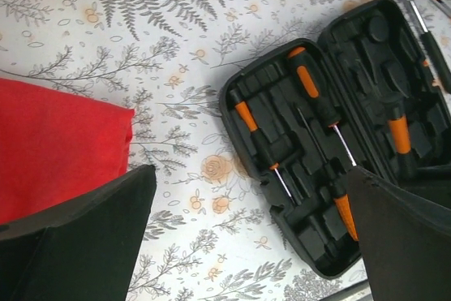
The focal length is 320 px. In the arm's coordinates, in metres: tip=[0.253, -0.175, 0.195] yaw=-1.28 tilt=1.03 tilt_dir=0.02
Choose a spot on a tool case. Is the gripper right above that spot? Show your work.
Tool case: at (367, 53)
Where the gripper would land: (176, 168)
Gap right in the image ~ 0.234 m
Gap up in the image ~ 0.146 m
Image right, in the arm's axes = (cos(yaw), sin(yaw)) = (cos(-1.28), sin(-1.28)) = (0.287, -0.958)
Image up, in the arm's axes = (-sin(yaw), cos(yaw)) = (0.958, 0.287)
Move = gap right * image right + gap up * image up = 0.234 * (0.287, -0.958) + 0.146 * (0.958, 0.287) = (0.207, -0.182) m
New position = tip + move = (0.253, -0.175) + (0.207, -0.182) = (0.460, -0.357) m
Length of the move = sqrt(0.207**2 + (-0.182)**2) = 0.276 m
Lined up (within 0.02 m)? 0.276 >= 0.02, so no
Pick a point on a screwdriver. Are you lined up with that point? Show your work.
Screwdriver: at (259, 140)
Where the gripper would land: (176, 168)
Gap right in the image ~ 0.080 m
Gap up in the image ~ 0.029 m
Image right, in the arm's axes = (cos(yaw), sin(yaw)) = (cos(-1.28), sin(-1.28)) = (0.287, -0.958)
Image up, in the arm's axes = (-sin(yaw), cos(yaw)) = (0.958, 0.287)
Move = gap right * image right + gap up * image up = 0.080 * (0.287, -0.958) + 0.029 * (0.958, 0.287) = (0.051, -0.068) m
New position = tip + move = (0.253, -0.175) + (0.051, -0.068) = (0.304, -0.243) m
Length of the move = sqrt(0.051**2 + (-0.068)**2) = 0.085 m
Lined up (within 0.02 m)? 0.085 >= 0.02, so no
